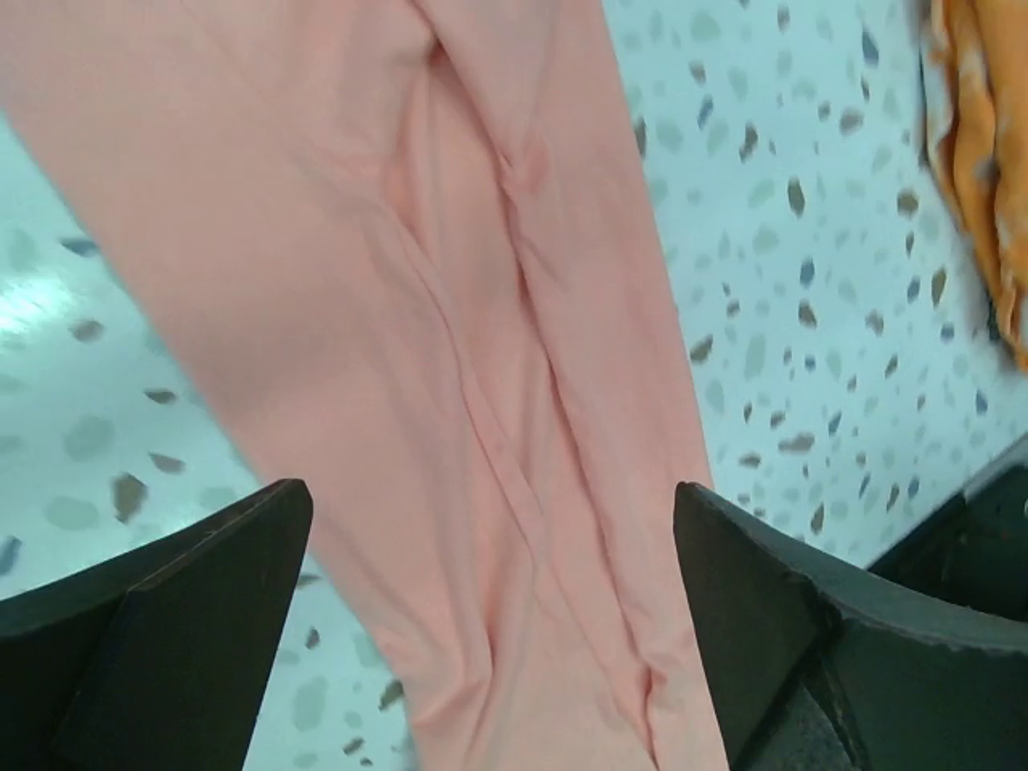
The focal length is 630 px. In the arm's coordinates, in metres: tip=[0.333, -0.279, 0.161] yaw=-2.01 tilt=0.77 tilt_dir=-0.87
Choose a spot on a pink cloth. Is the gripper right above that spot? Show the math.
Pink cloth: pixel (373, 209)
Spot straight below the gripper: (378, 397)
Error right in the picture ≈ -0.001 m
Error up in the picture ≈ 0.081 m
Picture right, in the arm's axes = (cos(yaw), sin(yaw)) = (cos(-2.01), sin(-2.01)) = (-0.425, -0.905)
Picture up, in the arm's axes = (-sin(yaw), cos(yaw)) = (0.905, -0.425)
Move = error right × picture right + error up × picture up = -0.001 × (-0.425, -0.905) + 0.081 × (0.905, -0.425) = (0.074, -0.034) m
Goal = tip + move = (0.333, -0.279) + (0.074, -0.034) = (0.407, -0.313) m
Length of the move = √(0.074² + (-0.034)²) = 0.081 m
Lined up (within 0.02 m)? 0.081 ≥ 0.02, so no
